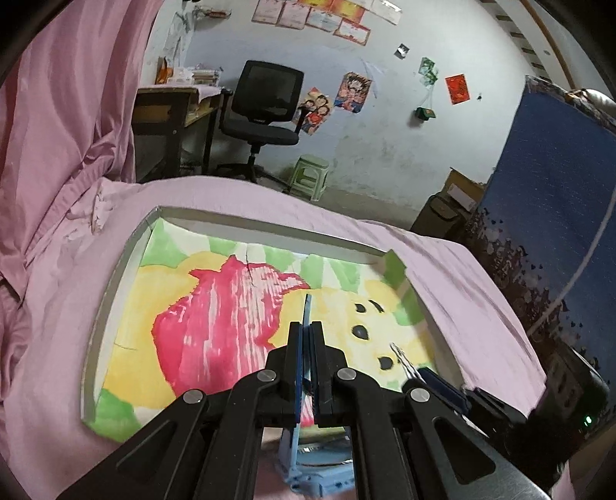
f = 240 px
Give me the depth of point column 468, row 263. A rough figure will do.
I'd say 571 millimetres.
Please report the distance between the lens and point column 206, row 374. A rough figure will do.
I'd estimate 159 millimetres.
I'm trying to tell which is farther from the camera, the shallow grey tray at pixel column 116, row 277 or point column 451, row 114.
I think point column 451, row 114.
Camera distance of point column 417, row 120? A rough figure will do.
The depth is 1766 millimetres.
